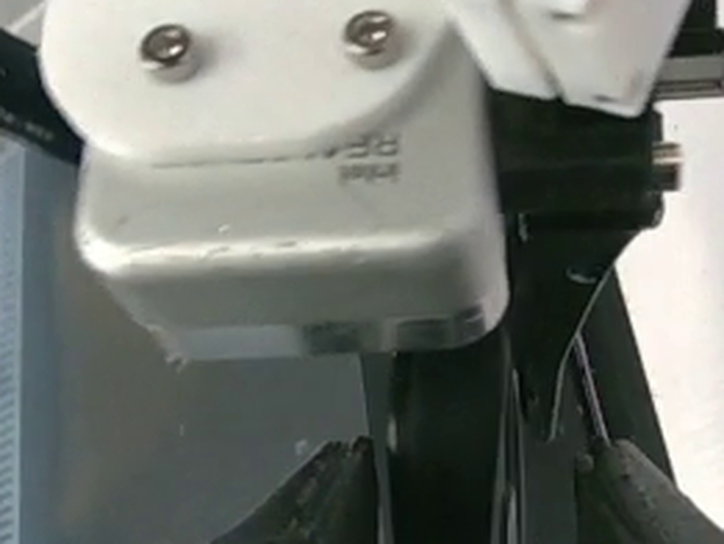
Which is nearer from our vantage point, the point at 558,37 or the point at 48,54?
the point at 558,37

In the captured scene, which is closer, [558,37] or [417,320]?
[558,37]

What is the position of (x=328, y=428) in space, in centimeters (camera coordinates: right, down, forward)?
(-1.8, 8.8, 60.7)

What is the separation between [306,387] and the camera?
63.1cm

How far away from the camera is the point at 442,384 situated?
133mm

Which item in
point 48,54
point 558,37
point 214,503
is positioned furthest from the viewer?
point 214,503

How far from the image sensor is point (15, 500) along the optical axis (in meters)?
0.804

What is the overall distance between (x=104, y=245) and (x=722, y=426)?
0.385 metres

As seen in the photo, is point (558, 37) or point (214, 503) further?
point (214, 503)

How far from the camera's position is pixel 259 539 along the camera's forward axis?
104mm

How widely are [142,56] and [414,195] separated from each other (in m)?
0.031

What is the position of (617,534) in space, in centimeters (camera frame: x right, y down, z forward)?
(2.7, 2.8, 11.2)

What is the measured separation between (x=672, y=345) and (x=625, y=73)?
39.9 cm

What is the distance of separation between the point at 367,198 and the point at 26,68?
72.1 cm

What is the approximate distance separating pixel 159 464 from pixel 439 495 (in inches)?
23.26

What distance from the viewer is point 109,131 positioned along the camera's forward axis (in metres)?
0.111

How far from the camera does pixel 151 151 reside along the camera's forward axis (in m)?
0.110

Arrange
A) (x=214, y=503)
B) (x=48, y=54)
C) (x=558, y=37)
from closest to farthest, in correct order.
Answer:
(x=558, y=37) → (x=48, y=54) → (x=214, y=503)

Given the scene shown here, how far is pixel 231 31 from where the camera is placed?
113 mm

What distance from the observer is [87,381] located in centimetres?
79.0

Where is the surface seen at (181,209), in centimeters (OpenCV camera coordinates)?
(-1.8, -0.6, 11.1)

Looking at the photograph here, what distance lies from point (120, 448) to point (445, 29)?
666 mm

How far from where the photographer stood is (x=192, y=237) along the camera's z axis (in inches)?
4.32
